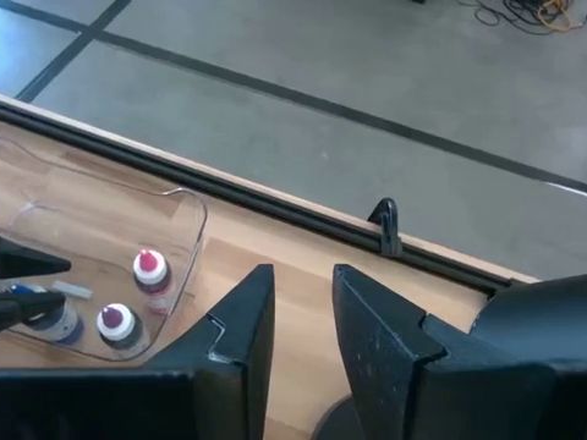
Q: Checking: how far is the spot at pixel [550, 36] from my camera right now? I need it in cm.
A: Roughly 234 cm
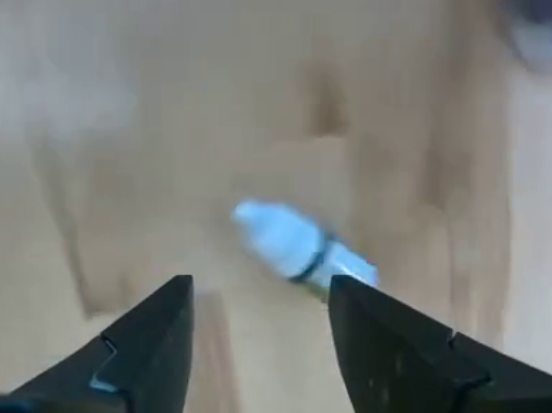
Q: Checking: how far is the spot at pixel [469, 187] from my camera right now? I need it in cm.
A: Roughly 16 cm
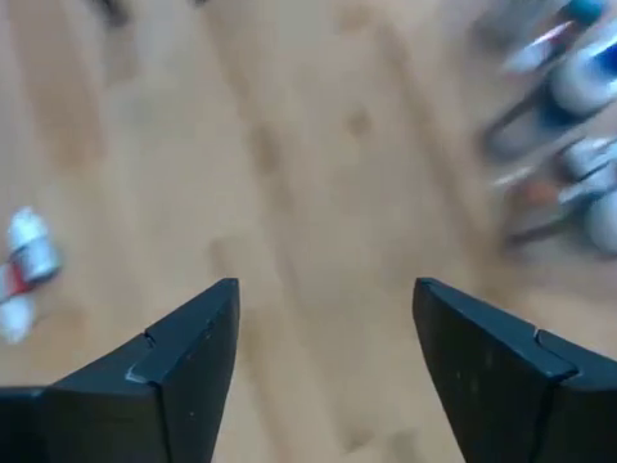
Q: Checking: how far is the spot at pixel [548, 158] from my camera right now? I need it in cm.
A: Roughly 29 cm
